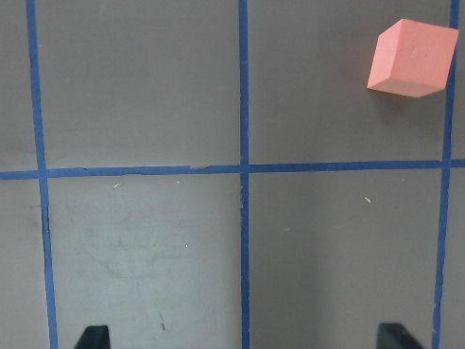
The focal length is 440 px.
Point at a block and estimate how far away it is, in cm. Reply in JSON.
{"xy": [414, 51], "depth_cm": 45.0}
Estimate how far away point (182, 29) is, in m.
0.501
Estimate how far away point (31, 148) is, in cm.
51.9
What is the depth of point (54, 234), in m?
0.534
